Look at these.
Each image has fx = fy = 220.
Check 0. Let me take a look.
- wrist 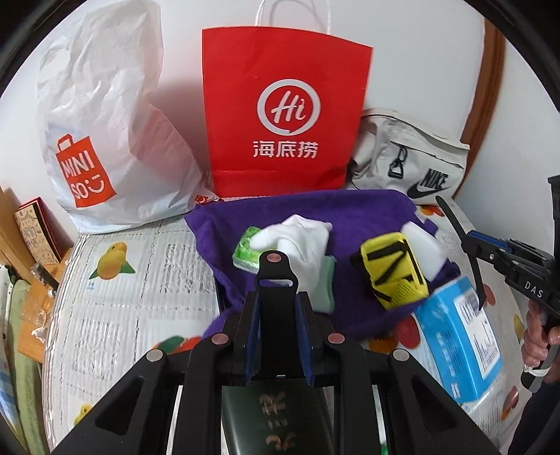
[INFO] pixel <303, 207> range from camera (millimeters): 318
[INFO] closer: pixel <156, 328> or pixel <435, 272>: pixel <156, 328>
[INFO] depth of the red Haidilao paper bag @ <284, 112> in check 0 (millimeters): 251
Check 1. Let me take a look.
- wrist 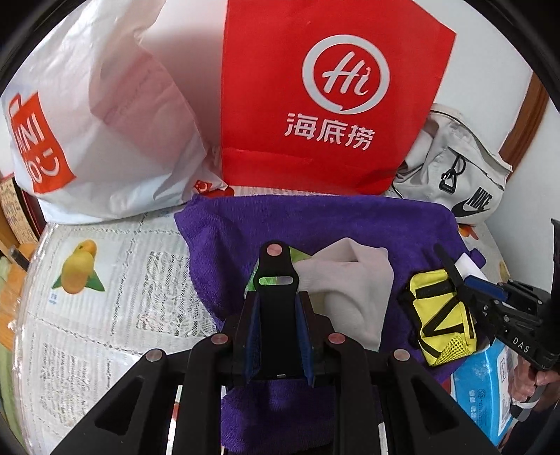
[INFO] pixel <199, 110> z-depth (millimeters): 197
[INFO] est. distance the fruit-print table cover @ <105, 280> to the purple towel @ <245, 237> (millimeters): 147
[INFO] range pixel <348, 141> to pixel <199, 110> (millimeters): 169
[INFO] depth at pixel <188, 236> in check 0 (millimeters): 288
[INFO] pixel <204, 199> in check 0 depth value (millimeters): 332
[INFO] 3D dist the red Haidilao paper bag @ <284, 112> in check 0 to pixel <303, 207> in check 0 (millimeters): 143
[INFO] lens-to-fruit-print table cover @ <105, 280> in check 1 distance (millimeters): 156
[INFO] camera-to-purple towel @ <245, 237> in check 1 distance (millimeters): 194
